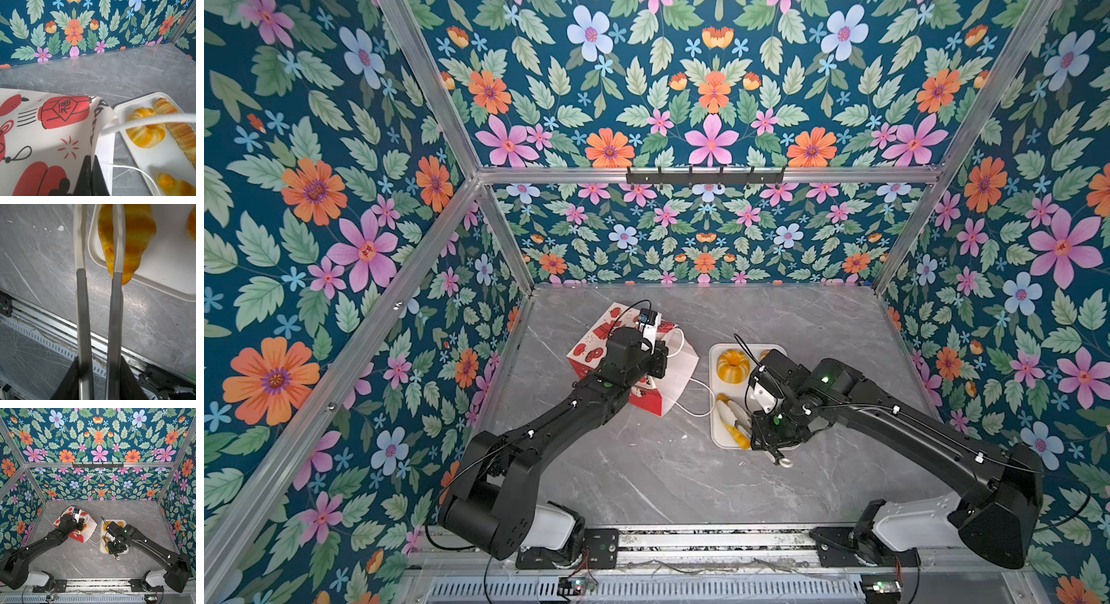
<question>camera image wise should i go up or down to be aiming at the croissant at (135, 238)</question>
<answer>Up</answer>
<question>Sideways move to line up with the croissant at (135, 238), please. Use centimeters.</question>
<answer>Right by 4.3 cm</answer>
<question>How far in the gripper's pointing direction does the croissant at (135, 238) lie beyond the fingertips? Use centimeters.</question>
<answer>7.9 cm</answer>
